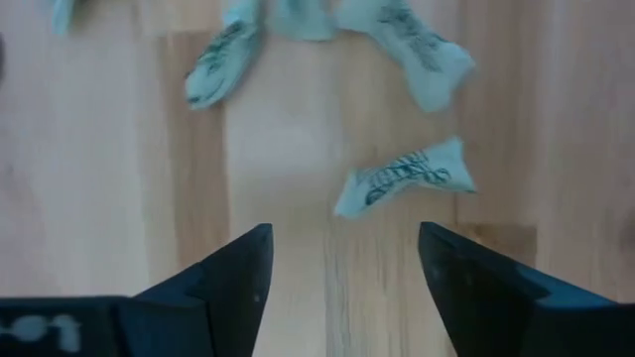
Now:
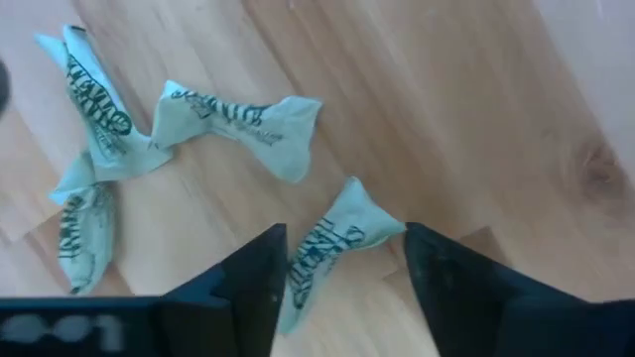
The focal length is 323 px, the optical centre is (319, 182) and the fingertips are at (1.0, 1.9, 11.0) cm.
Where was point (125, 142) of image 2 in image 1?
[305, 3]
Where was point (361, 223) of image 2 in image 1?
[451, 170]
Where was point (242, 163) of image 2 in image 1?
[383, 75]
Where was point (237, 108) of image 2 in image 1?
[424, 27]
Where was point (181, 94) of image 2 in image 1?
out of view
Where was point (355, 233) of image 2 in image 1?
[443, 173]
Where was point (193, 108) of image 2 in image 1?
[383, 8]
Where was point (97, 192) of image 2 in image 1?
[256, 31]
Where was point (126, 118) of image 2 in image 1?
out of view
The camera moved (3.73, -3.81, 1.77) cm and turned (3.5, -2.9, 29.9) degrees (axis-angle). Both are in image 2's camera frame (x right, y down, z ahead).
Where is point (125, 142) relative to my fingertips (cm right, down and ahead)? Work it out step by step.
Match in image 1: (305, 3)
Lens distortion: small
With the camera's turn undone = (305, 3) rotated by (-3.5, 2.9, -29.9) degrees = (242, 54)
Disparity in x = 242 - 125 = 117 px
Pixels from centre = 242 - 319 = -77 px
Depth = (focal length · move right - pixels from centre · move ahead) / disparity = (323 · 3.73 - (-77) · 1.77) / 117 = (1204.79 - (-136.29)) / 117 = 1341.08 / 117 = 11.5 cm
Right of the camera = (x - centre x) · depth / focal length = (125 - 319) · 11.5 / 323 = -6.9 cm
Down from the camera = (y - centre y) · depth / focal length = (142 - 182) · 11.5 / 323 = -1.4 cm
From the fingertips = (right, down, depth) - fingertips = (-6.9, -1.4, 11.5) - (1.0, 1.9, 11.0) = (-7.9, -3.3, 0.5) cm
Between the fingers? no
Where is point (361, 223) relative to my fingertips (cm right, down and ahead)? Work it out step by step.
Match in image 1: (451, 170)
Lens distortion: small
With the camera's turn undone = (451, 170) rotated by (-3.5, 2.9, -29.9) degrees = (450, 119)
Disparity in y = 119 - 223 = -104 px
Pixels from centre = 119 - 182 = -63 px
Depth = (focal length · move down - pixels from centre · move ahead) / disparity = (323 · (-3.81) - (-63) · 1.77) / (-104) = (-1230.63 - (-111.51)) / (-104) = -1119.12 / (-104) = 10.8 cm
Right of the camera = (x - centre x) · depth / focal length = (361 - 319) · 10.8 / 323 = 1.4 cm
Down from the camera = (y - centre y) · depth / focal length = (223 - 182) · 10.8 / 323 = 1.4 cm
From the fingertips = (right, down, depth) - fingertips = (1.4, 1.4, 10.8) - (1.0, 1.9, 11.0) = (0.4, -0.5, -0.2) cm
Between the fingers? yes
